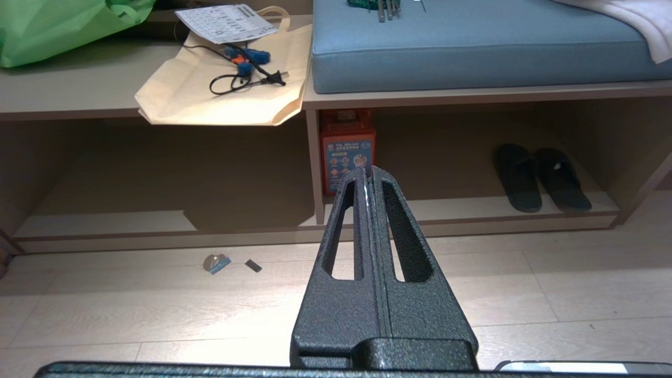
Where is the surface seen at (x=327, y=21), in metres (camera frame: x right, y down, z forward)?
(-0.020, -0.341, 0.673)

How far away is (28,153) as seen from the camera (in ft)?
2.994

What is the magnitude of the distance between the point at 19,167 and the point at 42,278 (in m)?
0.299

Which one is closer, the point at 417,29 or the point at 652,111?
the point at 417,29

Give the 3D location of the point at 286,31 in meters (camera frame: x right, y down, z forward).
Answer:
(-0.133, -0.426, 0.891)

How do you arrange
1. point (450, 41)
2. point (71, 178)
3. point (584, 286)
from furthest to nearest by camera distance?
1. point (71, 178)
2. point (584, 286)
3. point (450, 41)

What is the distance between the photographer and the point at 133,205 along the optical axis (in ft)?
3.065

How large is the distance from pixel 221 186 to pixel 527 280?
84.6cm

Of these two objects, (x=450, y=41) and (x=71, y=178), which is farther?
(x=71, y=178)

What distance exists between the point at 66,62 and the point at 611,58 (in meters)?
1.149

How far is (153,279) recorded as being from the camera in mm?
857

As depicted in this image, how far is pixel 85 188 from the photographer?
38.70 inches

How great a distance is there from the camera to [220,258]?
89.7cm

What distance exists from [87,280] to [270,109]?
68.4 cm

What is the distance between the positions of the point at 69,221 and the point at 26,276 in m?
0.166

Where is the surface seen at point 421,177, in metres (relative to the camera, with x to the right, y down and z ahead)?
(0.243, -0.047, 0.992)

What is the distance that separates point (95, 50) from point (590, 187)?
1.349 metres

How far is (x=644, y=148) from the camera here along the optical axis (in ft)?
2.688

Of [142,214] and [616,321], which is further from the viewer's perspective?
[142,214]

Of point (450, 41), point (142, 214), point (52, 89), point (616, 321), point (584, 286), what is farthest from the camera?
point (142, 214)

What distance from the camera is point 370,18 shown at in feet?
2.219

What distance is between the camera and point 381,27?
645mm

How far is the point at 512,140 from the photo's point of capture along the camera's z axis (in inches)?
43.41
